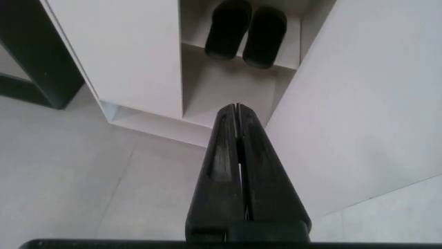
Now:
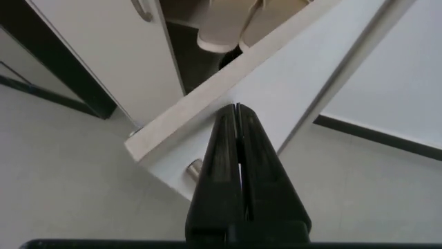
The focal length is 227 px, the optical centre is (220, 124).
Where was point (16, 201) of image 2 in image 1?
out of view
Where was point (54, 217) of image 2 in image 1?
out of view
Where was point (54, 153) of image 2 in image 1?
out of view
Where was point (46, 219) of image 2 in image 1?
out of view
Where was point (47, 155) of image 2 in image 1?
out of view
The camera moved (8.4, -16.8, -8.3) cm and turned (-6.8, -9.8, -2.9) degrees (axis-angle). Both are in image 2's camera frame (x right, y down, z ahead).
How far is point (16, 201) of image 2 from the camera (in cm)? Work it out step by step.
In image 1: out of view, so can't triangulate
Estimated depth ≈ 85.1 cm
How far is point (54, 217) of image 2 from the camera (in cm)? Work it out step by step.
In image 1: out of view, so can't triangulate
Estimated depth ≈ 81.9 cm
